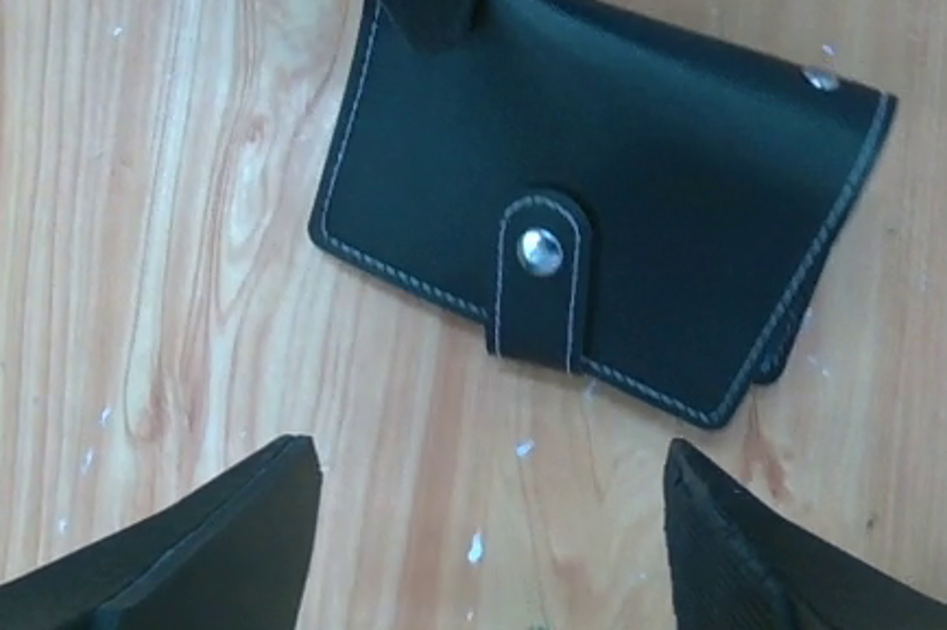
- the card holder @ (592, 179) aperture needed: 10 cm.
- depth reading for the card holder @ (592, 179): 19 cm.
